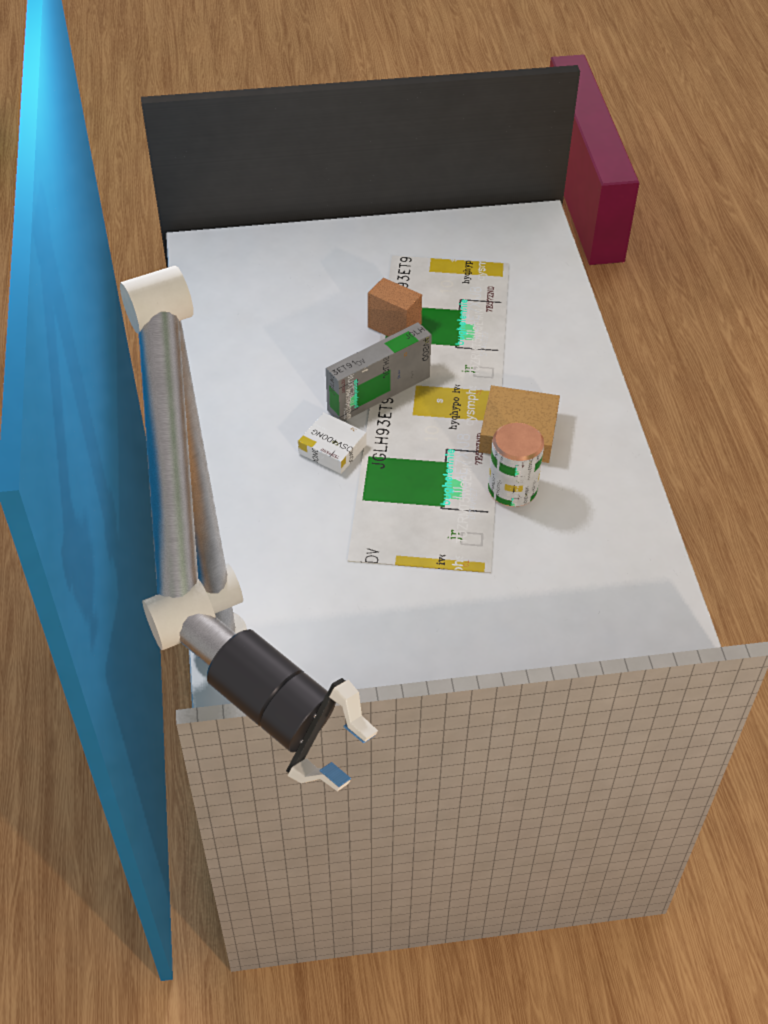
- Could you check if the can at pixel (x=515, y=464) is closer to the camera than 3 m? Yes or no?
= Yes
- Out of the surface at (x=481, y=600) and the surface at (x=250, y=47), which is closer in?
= surface at (x=481, y=600)
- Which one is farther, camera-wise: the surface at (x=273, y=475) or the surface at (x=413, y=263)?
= surface at (x=413, y=263)
